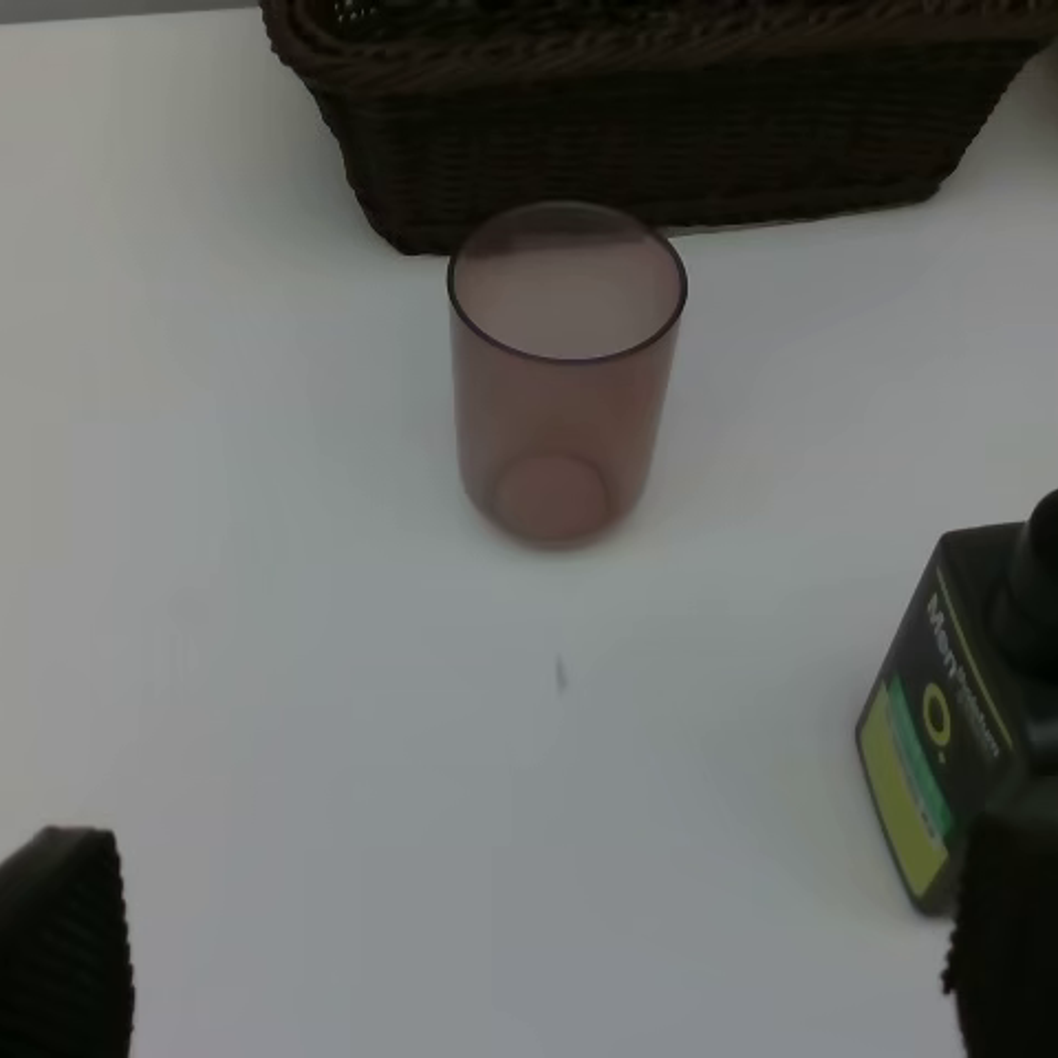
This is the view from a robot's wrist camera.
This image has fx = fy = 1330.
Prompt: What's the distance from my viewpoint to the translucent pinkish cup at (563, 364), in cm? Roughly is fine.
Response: The distance from the camera to the translucent pinkish cup at (563, 364) is 35 centimeters.

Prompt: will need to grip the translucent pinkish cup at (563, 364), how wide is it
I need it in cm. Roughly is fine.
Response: The translucent pinkish cup at (563, 364) is roughly 6 centimeters across.

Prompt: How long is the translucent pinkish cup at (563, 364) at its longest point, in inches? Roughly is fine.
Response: Along its longest axis, the translucent pinkish cup at (563, 364) measures 4 inches.

